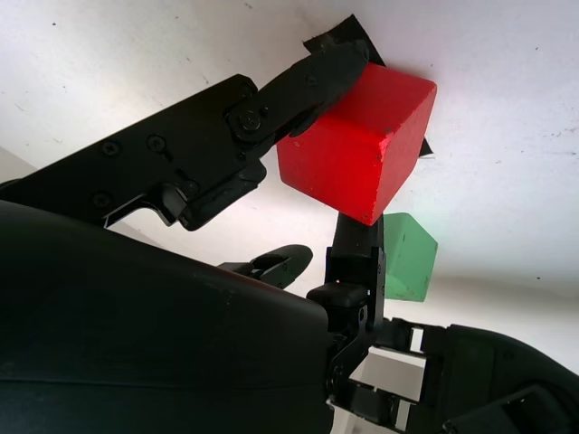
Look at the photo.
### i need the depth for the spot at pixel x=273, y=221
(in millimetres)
365 millimetres

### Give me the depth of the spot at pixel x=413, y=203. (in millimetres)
238 millimetres

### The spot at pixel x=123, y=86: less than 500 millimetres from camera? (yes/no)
yes

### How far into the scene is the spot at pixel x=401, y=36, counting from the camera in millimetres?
141 millimetres

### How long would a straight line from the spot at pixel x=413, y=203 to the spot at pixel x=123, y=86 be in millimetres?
220 millimetres

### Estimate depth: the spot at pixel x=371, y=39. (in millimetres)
146 millimetres

